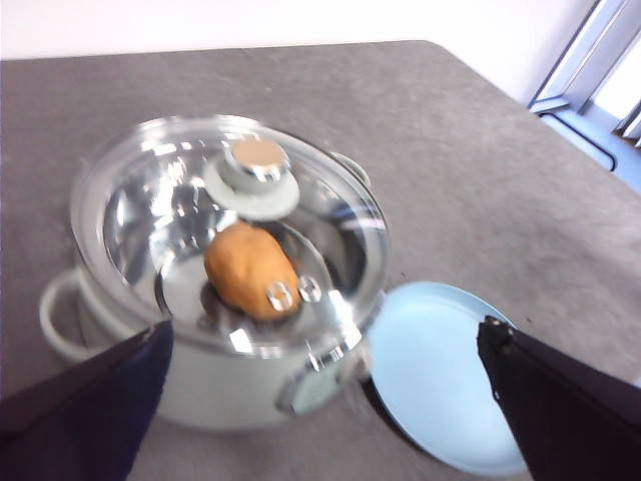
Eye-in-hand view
Operator: How far from the camera would you say the orange-brown potato seen at x=248, y=269 is?
Robot: Approx. 36.4cm.
Operator: distance left right from fingers to the orange-brown potato seen at x=248, y=269?
Robot: Left 6.3cm.
